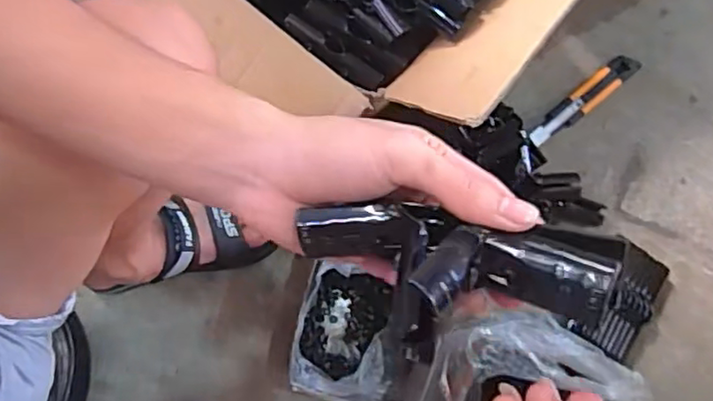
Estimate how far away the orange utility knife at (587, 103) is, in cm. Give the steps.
Opposite edges: (532, 144), (631, 58)
True size across the line of sight ≈ 17.2 cm
Size in pixels = √((631 - 532)² + (144 - 58)²) = 131 px
Focal length ≈ 620 px
Depth = focal length · true size / size in pixels = 620 · 17.2 / 131 = 81.4 cm
